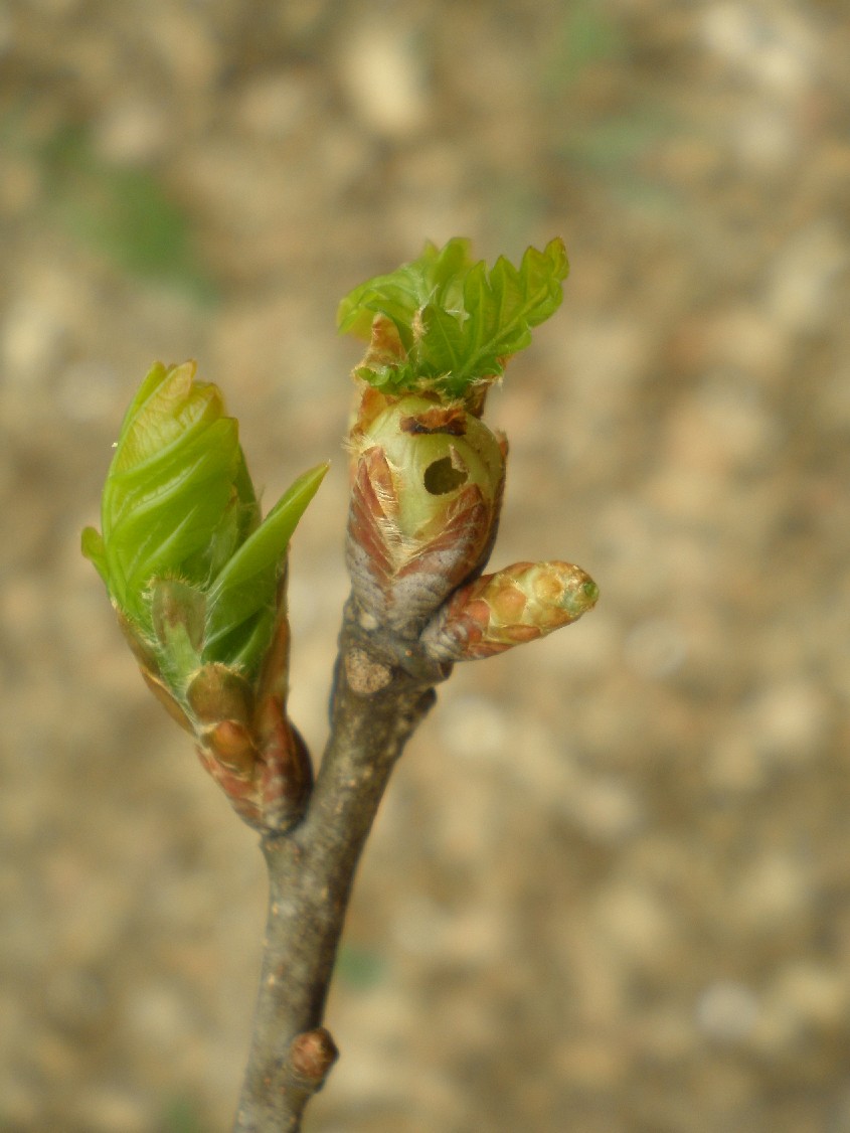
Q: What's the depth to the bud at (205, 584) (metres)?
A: 0.07 m
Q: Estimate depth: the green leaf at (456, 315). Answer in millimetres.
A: 64 mm
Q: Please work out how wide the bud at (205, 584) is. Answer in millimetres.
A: 7 mm
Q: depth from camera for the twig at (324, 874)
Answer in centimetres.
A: 7 cm
